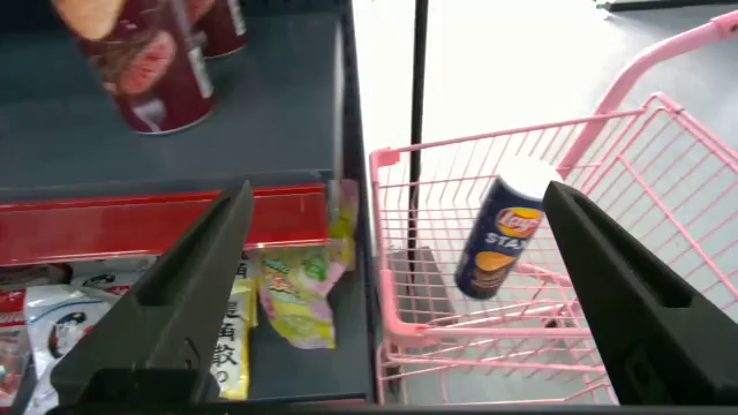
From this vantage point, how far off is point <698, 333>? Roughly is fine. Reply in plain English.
Looking through the camera, point <698, 333> is about 0.07 m away.
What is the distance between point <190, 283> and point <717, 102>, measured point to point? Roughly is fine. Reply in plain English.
The distance from point <190, 283> to point <717, 102> is 2.53 m.
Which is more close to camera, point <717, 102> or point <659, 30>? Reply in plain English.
Of point <717, 102> and point <659, 30>, the lower depth value goes to point <717, 102>.
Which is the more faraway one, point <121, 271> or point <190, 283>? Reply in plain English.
Out of point <121, 271> and point <190, 283>, the one further from the camera is point <121, 271>.
